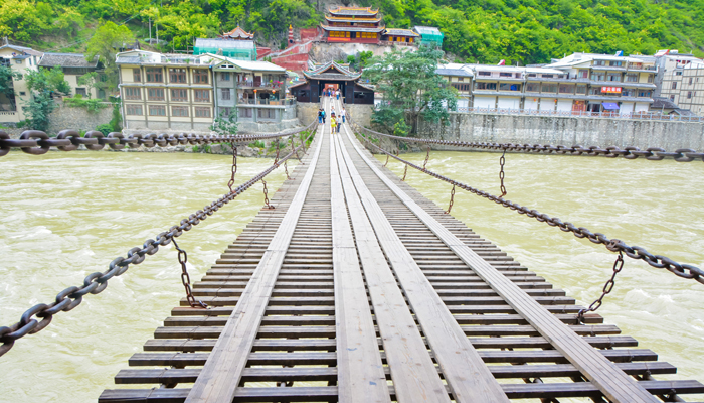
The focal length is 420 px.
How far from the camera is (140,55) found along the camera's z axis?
26.8 meters

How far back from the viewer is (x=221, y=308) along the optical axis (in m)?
2.78

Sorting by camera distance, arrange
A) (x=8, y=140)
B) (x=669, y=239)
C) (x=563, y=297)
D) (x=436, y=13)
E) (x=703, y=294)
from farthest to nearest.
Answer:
(x=436, y=13) > (x=669, y=239) > (x=703, y=294) > (x=563, y=297) > (x=8, y=140)

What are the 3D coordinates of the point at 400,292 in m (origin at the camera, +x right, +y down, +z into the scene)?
(0.37, 0.69, 3.15)

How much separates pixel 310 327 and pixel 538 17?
56855mm

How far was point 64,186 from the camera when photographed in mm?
16453

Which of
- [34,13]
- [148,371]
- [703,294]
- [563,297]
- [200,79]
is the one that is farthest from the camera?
[34,13]

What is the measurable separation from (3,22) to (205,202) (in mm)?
33258

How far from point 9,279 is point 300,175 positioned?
649 centimetres

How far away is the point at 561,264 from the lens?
32.9 ft

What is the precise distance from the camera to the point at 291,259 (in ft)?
12.6

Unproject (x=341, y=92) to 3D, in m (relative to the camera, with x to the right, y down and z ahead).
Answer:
(-0.81, -8.40, 31.95)

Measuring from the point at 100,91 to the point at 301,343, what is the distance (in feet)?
113

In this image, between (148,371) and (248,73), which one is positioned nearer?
(148,371)

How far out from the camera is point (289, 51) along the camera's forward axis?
3991 cm

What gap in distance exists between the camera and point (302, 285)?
10.6ft

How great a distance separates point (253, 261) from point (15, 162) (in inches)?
925

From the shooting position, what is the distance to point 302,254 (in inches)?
157

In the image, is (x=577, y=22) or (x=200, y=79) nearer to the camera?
(x=200, y=79)

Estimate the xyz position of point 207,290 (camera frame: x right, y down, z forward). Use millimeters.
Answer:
(-1076, 664, 3098)

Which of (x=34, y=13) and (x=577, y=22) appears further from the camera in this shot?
(x=577, y=22)

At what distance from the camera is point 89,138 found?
5.84ft

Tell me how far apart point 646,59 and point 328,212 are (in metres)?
42.6
